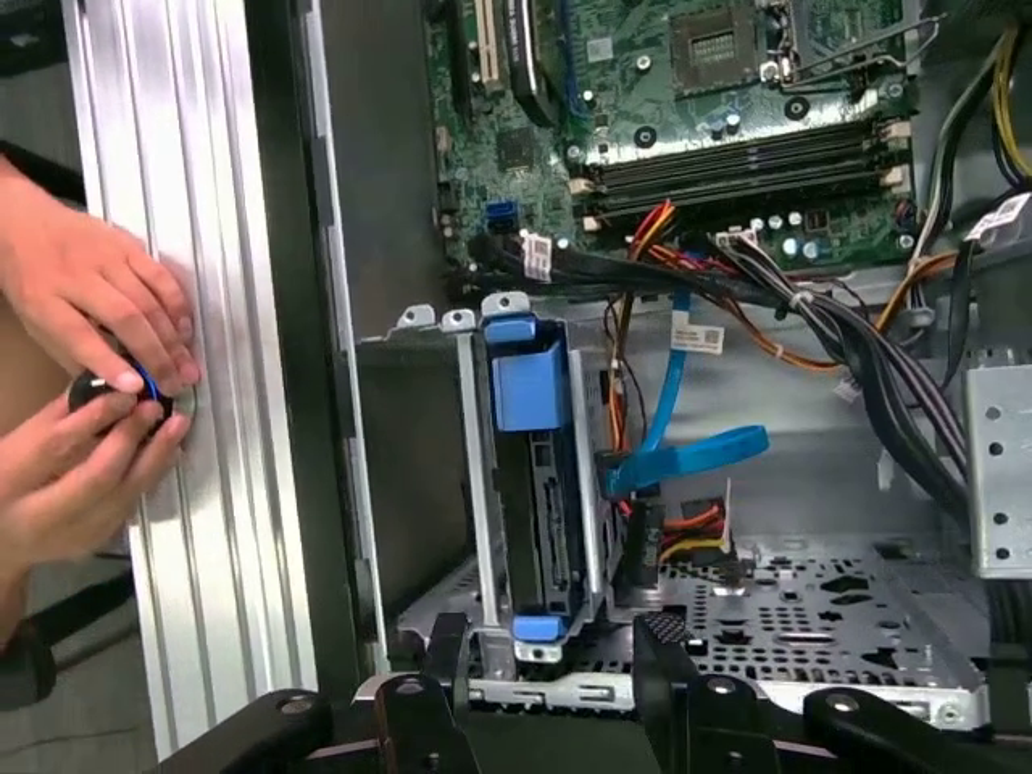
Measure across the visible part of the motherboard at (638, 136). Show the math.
Actual size ≈ 24.1 cm
Endpoints: (436, 136), (910, 136)
Size in the image = 910 − 436 = 474 px
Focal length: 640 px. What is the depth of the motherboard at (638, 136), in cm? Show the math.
Distance from the camera = focal length × actual size ÷ size in the image = 640 × 24.1 ÷ 474 = 32.5 cm
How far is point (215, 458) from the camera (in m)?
0.459
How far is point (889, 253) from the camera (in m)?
0.310
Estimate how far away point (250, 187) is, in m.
0.435
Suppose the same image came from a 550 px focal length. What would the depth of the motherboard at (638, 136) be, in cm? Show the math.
Distance from the camera = focal length × actual size ÷ size in the image = 550 × 24.1 ÷ 474 = 28.0 cm
